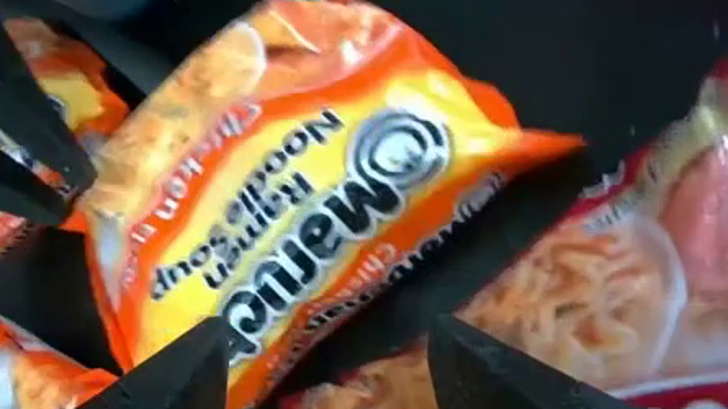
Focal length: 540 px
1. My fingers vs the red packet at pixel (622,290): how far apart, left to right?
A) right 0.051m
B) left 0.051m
A)
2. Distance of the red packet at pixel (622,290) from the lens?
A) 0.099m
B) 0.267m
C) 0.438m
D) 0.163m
A)
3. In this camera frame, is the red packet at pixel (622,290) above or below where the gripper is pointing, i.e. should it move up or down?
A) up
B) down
A)
